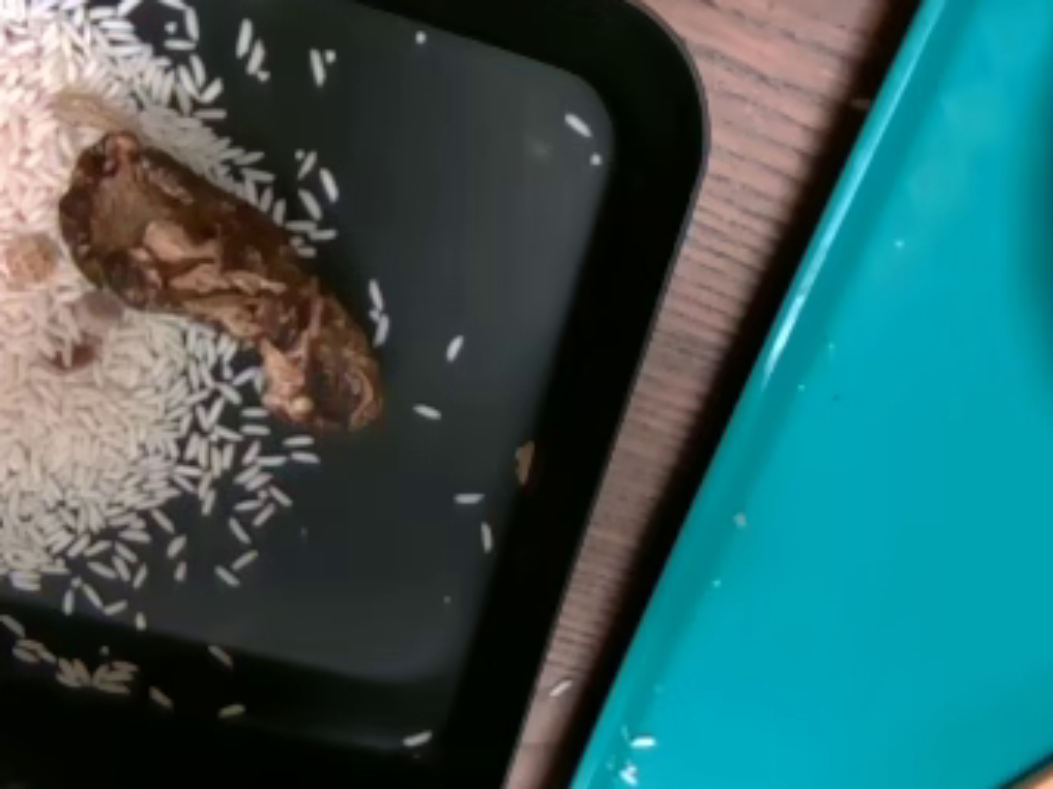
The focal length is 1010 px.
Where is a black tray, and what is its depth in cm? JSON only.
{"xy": [383, 635], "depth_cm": 24.3}
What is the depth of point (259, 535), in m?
0.232
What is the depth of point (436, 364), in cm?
22.4
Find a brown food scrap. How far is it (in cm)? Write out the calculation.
Location: (169, 240)
Endpoints: (76, 174), (380, 395)
Apparent span = sqrt((380 - 76)^2 + (395 - 174)^2) = 376 px
Real span: about 6.9 cm
Depth = focal length * real span / apparent span = 1010 * 6.9 / 376 = 18.5 cm
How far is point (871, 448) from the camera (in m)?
0.240
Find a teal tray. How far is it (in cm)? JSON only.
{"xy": [952, 576], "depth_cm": 25.2}
